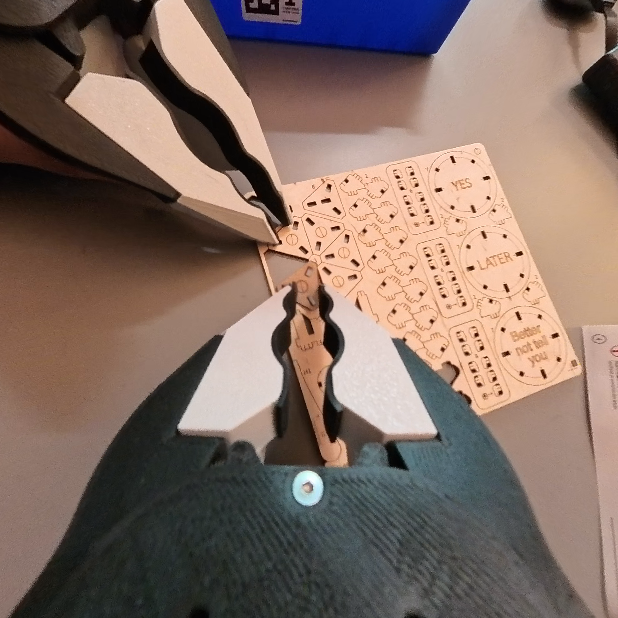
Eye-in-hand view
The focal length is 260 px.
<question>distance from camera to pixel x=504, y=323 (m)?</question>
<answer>0.179 m.</answer>
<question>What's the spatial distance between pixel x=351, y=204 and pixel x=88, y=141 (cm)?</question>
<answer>13.9 cm.</answer>
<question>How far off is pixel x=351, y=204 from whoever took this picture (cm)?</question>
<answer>17.9 cm.</answer>
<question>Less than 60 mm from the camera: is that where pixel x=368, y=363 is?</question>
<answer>No.</answer>
